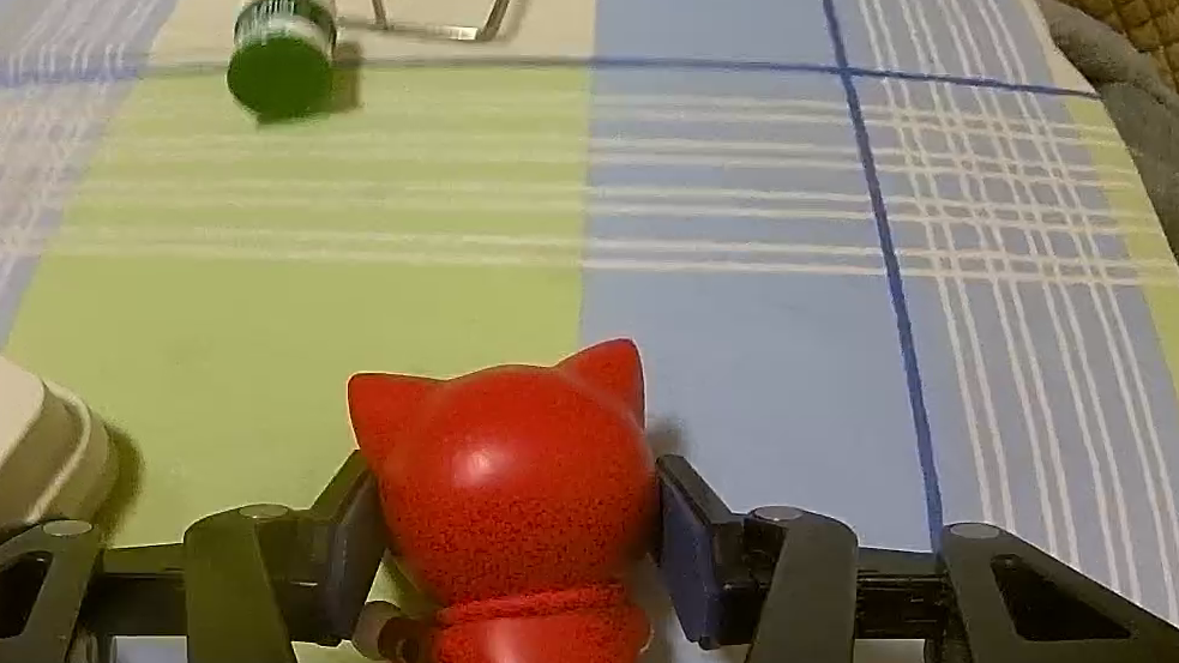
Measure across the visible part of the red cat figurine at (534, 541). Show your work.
Actual span ~ 3.6 cm
Edges: (396, 561), (649, 526)
Span in pixels = sqrt((649 - 396)**2 + (561 - 526)**2) = 255 px
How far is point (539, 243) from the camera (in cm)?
21.9
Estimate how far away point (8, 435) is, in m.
0.15
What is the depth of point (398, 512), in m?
0.12
